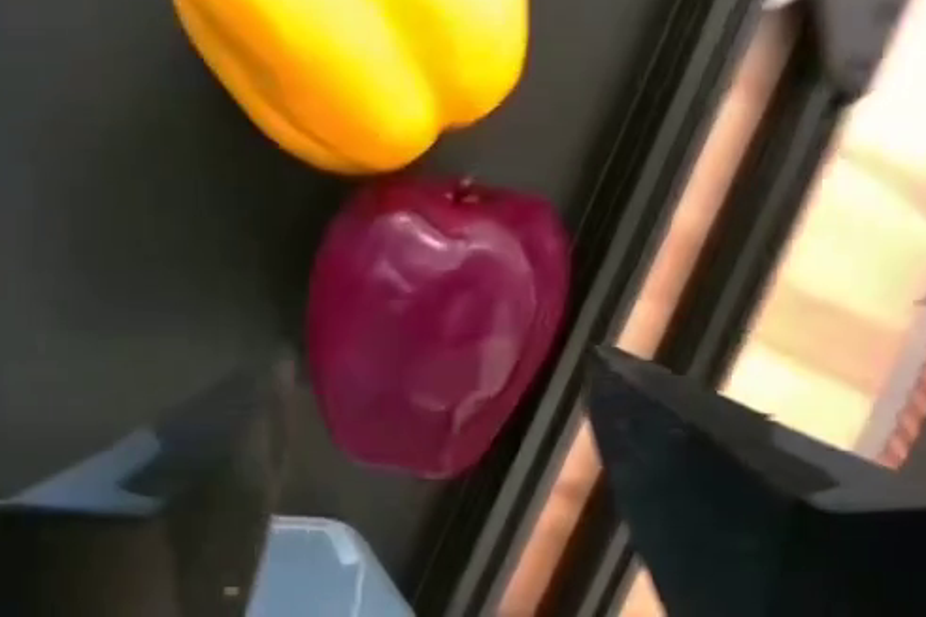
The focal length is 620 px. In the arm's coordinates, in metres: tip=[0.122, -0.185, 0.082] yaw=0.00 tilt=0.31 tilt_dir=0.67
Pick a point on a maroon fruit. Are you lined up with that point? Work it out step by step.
Maroon fruit: at (438, 325)
Spot straight below the gripper: (401, 330)
Offset right in the picture ≈ 0.009 m
Offset up in the picture ≈ 0.001 m
Picture right, in the arm's axes = (cos(yaw), sin(yaw)) = (cos(0.00), sin(0.00)) = (1.000, 0.000)
Picture up, in the arm's axes = (-sin(yaw), cos(yaw)) = (0.000, 1.000)
Move = offset right × picture right + offset up × picture up = 0.009 × (1.000, 0.000) + 0.001 × (0.000, 1.000) = (0.009, 0.001) m
New position = tip + move = (0.122, -0.185) + (0.009, 0.001) = (0.131, -0.184) m
Length of the move = √(0.009² + 0.001²) = 0.009 m
Lined up (within 0.02 m)? 0.009 < 0.02, so yes
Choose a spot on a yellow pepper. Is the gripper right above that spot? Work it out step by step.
Yellow pepper: at (353, 33)
Spot straight below the gripper: (401, 330)
Offset right in the picture ≈ -0.012 m
Offset up in the picture ≈ 0.065 m
Picture right, in the arm's axes = (cos(yaw), sin(yaw)) = (cos(0.00), sin(0.00)) = (1.000, 0.000)
Picture up, in the arm's axes = (-sin(yaw), cos(yaw)) = (0.000, 1.000)
Move = offset right × picture right + offset up × picture up = -0.012 × (1.000, 0.000) + 0.065 × (0.000, 1.000) = (-0.012, 0.065) m
New position = tip + move = (0.122, -0.185) + (-0.012, 0.065) = (0.110, -0.120) m
Length of the move = √((-0.012)² + 0.065²) = 0.066 m
Lined up (within 0.02 m)? 0.066 ≥ 0.02, so no
